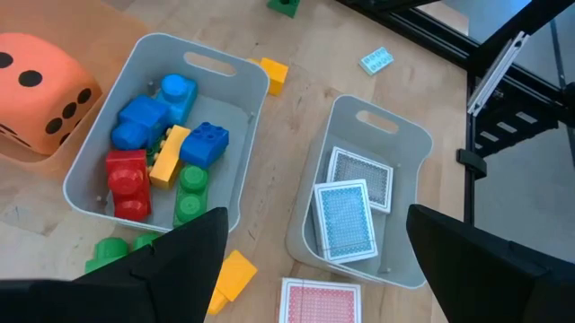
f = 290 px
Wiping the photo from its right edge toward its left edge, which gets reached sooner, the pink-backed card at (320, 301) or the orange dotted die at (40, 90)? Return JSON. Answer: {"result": "the pink-backed card"}
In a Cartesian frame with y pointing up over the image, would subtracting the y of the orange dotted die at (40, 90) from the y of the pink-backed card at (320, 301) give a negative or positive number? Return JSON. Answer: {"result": "negative"}
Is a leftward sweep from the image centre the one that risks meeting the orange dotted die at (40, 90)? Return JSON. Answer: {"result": "yes"}
